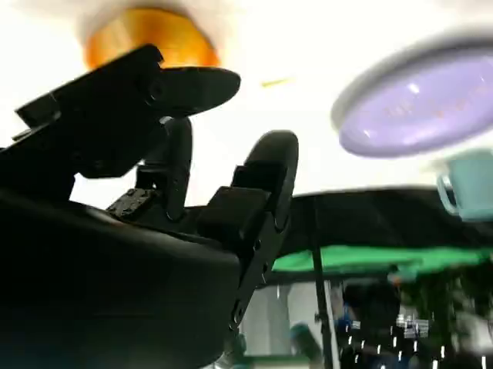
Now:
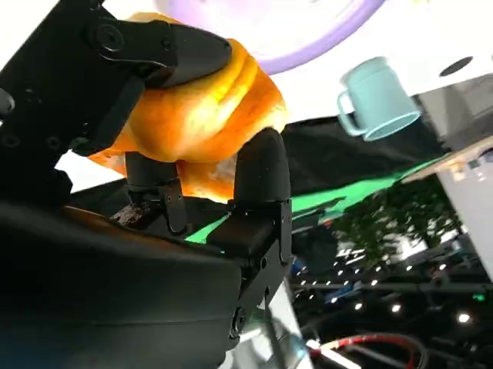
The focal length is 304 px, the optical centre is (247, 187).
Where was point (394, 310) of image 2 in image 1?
out of view
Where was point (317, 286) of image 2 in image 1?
[366, 349]
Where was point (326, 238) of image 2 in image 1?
[388, 297]
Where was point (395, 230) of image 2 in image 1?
[471, 310]
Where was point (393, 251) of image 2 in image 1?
[465, 333]
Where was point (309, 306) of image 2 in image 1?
[352, 365]
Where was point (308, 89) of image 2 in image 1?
[416, 165]
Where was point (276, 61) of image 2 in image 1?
[400, 148]
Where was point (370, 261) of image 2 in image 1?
[433, 337]
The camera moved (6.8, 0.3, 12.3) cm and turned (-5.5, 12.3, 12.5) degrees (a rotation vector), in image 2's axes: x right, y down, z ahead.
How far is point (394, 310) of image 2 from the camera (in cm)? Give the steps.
Same point in image 1: out of view, so can't triangulate
Depth by eye ≈ 527.5 cm
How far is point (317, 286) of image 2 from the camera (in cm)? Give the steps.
Same point in image 1: (366, 349)
Lens distortion: small
Without the rotation = (366, 349) rotated by (5.5, -12.3, -12.5) degrees = (318, 285)
Disparity in x = 318 - 317 = 1 px, too small to triangulate
Depth by eye ≈ 586.7 cm
